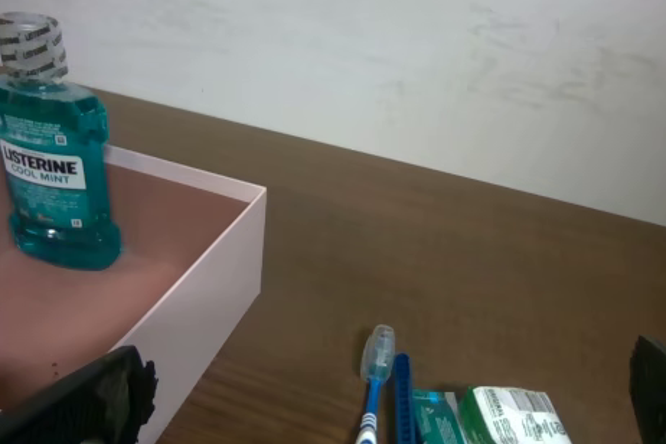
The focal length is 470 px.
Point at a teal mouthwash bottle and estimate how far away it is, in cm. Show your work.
Position in the image: (54, 144)
Endpoints: (18, 12), (83, 268)
Apparent size = √((83 − 18)² + (268 − 12)²) = 264 px
Physical size ≈ 17.5 cm
Distance from the camera = focal length × physical size / apparent size = 470 × 17.5 / 264 = 31.2 cm
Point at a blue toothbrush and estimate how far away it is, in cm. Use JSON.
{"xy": [374, 392], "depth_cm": 29.3}
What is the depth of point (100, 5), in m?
0.62
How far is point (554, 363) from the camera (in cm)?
35.4
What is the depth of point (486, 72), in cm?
56.2
